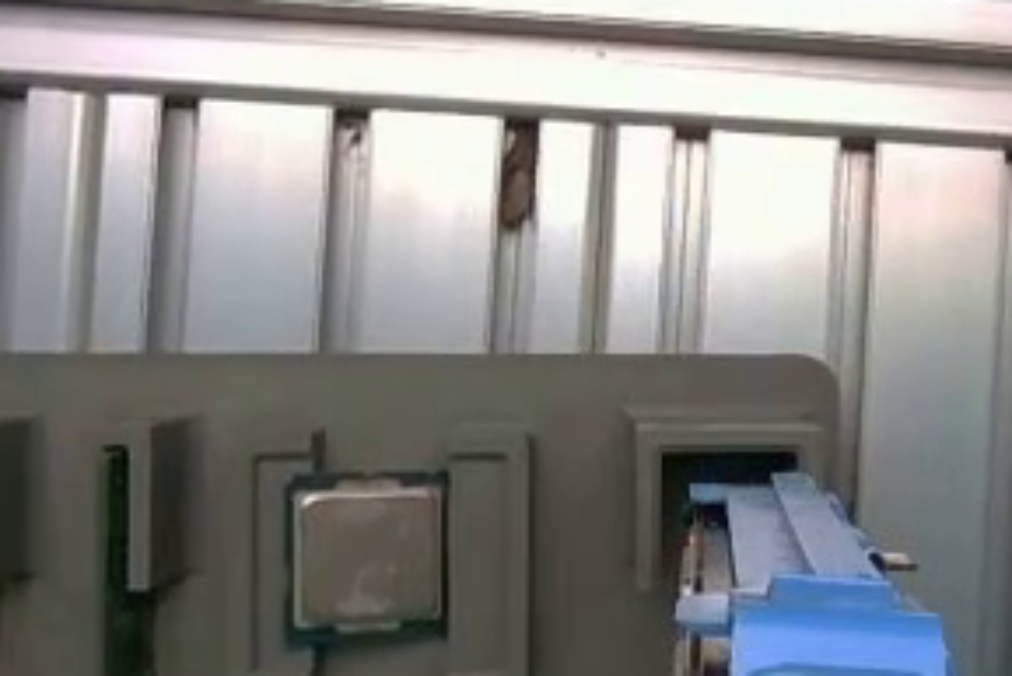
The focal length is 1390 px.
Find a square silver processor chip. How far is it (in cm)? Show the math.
Location: (362, 530)
Opposite edges: (367, 478), (367, 632)
Size in the image = 632 - 478 = 154 px
Actual size ~ 3.4 cm
Depth = focal length * actual size / size in the image = 1390 * 3.4 / 154 = 30.7 cm
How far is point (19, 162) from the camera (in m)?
0.323
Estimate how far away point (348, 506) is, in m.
0.306
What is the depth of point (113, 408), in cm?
31.1
